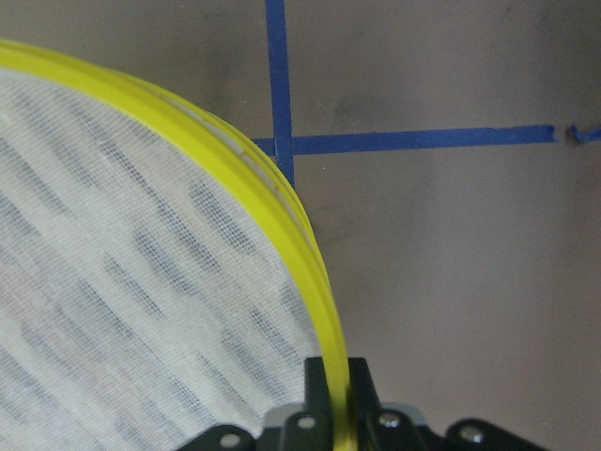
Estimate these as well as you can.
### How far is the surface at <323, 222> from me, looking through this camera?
25.3 cm.

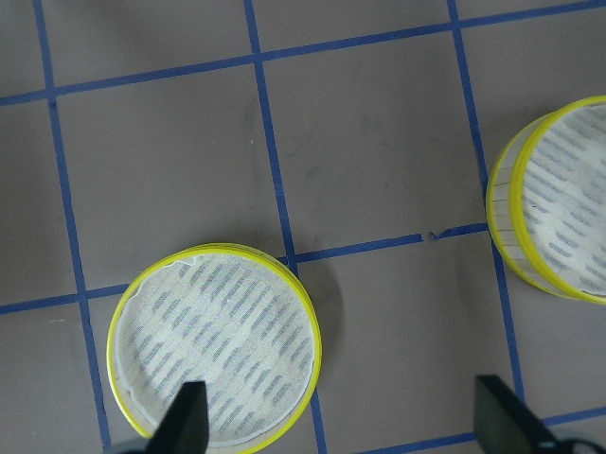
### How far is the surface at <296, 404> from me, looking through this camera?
45.9 cm.

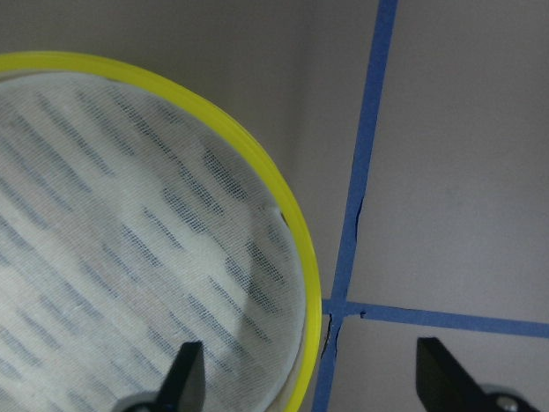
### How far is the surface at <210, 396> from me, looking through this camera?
22.4 cm.

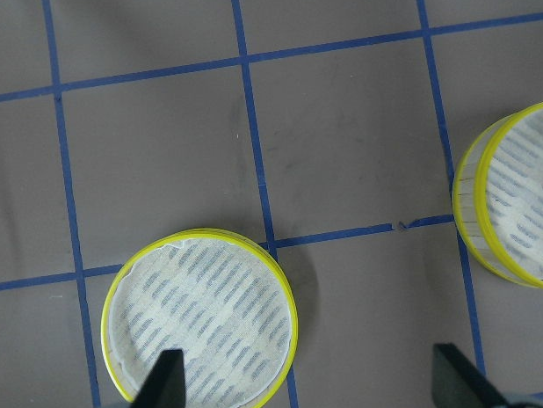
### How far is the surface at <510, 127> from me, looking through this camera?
45.1 cm.

